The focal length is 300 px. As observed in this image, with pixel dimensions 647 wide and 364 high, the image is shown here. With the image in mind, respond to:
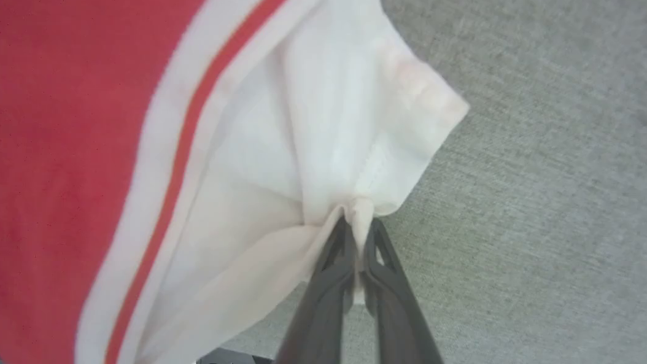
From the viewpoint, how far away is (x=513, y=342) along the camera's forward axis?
109mm

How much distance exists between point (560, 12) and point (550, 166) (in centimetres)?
4.1

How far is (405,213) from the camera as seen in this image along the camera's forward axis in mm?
94

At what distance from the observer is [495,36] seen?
7.5cm

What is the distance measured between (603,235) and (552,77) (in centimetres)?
5.7

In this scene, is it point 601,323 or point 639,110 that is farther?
point 601,323

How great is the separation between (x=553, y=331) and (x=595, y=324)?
0.018 m

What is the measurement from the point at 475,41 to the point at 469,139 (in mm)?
26

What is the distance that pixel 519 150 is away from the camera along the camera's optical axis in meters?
0.083

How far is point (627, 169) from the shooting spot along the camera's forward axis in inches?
3.36

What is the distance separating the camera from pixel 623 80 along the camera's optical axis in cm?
7.8

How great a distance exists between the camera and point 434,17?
0.240 ft

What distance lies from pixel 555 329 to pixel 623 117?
3.18 inches

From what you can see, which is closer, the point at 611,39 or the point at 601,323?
the point at 611,39

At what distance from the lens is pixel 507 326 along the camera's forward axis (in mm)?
106

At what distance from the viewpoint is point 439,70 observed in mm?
81

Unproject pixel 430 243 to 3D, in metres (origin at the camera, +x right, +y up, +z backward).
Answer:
(0.036, -0.021, -0.097)

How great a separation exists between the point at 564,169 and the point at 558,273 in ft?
0.126

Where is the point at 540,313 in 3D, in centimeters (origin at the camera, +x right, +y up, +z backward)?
(8.2, -4.9, -10.5)

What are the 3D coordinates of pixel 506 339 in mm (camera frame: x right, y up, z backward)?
(71, -61, -108)

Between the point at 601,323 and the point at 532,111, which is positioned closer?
the point at 532,111
